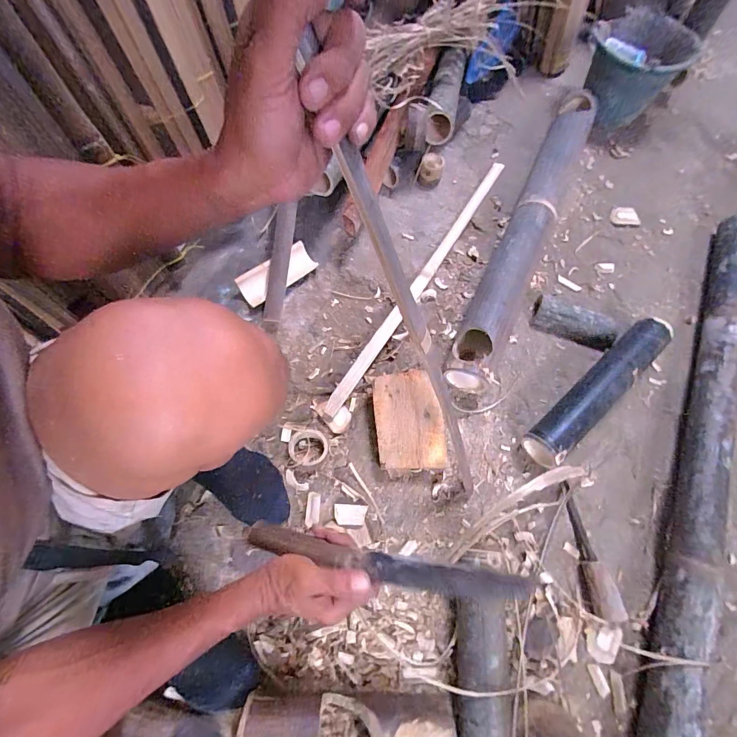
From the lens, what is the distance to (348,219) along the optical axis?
2.437 feet

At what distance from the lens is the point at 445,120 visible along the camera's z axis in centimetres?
77.3

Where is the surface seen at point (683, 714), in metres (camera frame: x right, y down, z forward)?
(0.409, 0.449, 0.482)

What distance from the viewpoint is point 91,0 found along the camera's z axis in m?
0.46

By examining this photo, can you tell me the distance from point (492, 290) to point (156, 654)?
0.68 meters

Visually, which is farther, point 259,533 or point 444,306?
point 444,306

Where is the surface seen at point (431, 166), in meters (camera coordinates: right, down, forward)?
(0.145, -0.464, 0.854)

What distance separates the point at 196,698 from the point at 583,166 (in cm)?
127.0

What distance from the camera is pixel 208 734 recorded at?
0.49 metres

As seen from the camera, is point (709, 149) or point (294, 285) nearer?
point (294, 285)

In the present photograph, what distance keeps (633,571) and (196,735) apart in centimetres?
68.3

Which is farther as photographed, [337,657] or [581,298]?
[581,298]

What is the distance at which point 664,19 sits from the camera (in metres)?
0.97

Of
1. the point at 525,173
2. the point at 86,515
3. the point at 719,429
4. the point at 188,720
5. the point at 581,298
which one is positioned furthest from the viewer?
the point at 525,173

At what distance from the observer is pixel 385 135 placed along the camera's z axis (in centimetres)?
79.7

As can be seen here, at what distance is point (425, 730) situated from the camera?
1.558 ft

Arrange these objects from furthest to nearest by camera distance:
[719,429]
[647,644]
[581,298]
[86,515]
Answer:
1. [581,298]
2. [719,429]
3. [647,644]
4. [86,515]

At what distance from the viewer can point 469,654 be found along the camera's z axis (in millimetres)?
496

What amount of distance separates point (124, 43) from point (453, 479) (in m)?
0.80

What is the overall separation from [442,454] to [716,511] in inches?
17.20

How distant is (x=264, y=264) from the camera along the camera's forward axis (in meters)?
0.74

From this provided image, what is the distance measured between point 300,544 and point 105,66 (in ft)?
2.28

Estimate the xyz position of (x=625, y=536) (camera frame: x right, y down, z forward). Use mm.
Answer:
(429, 280, 619)
